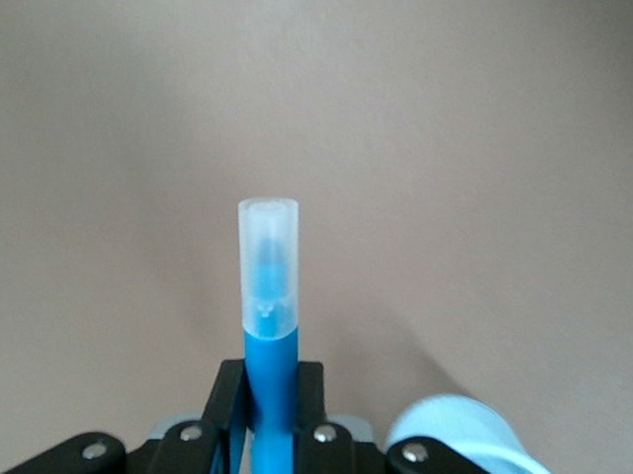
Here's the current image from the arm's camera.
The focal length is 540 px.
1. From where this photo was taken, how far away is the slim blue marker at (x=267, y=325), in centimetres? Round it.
14
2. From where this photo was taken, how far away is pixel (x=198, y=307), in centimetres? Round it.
36
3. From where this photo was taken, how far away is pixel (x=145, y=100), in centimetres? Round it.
37
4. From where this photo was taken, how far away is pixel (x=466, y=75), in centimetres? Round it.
34
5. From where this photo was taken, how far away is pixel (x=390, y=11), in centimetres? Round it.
35
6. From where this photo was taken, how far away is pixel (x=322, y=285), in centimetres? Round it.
35
